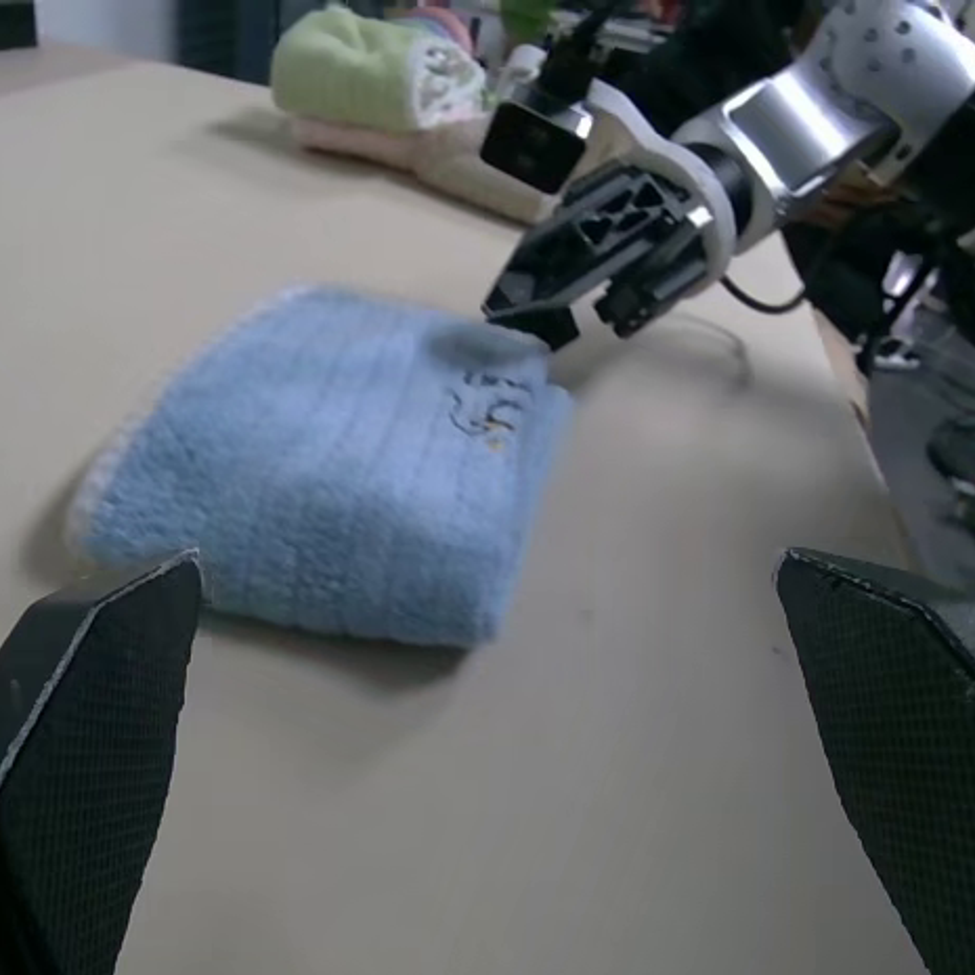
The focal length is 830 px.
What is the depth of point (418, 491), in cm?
21.8
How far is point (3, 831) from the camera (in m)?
0.058
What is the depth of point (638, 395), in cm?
37.1
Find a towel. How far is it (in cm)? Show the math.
Pixel: (351, 456)
Endpoints: (151, 409), (532, 518)
Span in the image = √((532 − 151)² + (518 − 409)²) = 396 px
Real span ≈ 11.3 cm
Depth = focal length × real span / span in the image = 830 × 11.3 / 396 = 23.7 cm
